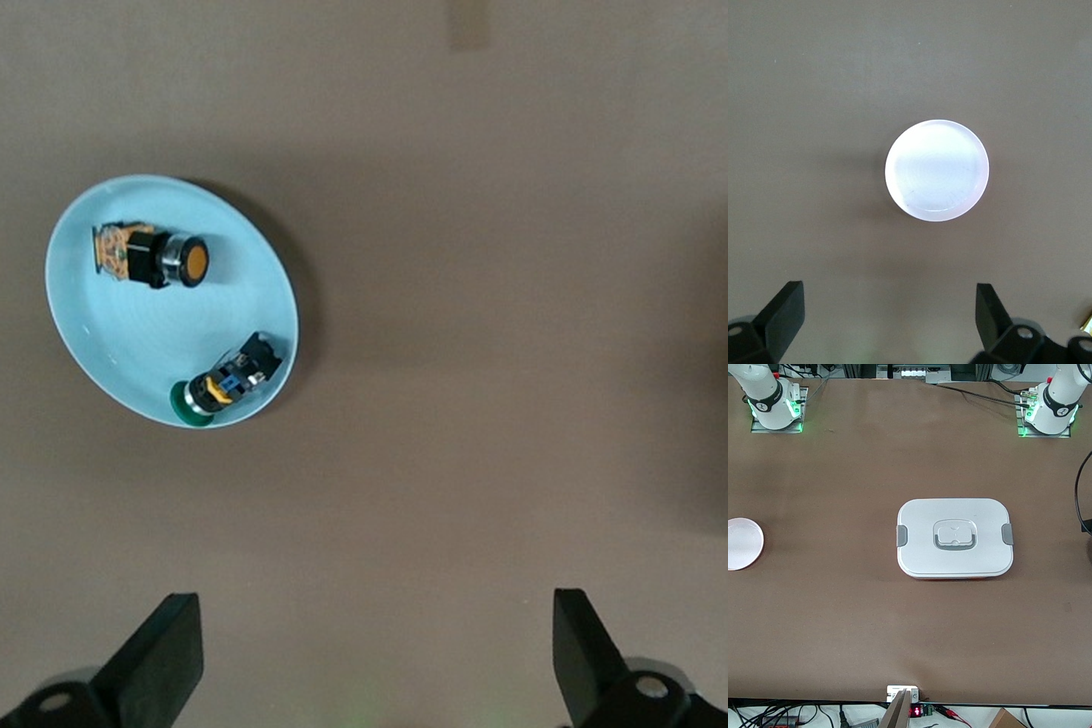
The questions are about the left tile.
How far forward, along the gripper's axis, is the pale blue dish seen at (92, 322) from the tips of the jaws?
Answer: About 287 millimeters.
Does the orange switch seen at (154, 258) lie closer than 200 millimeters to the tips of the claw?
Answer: No
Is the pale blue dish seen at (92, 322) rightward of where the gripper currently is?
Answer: No
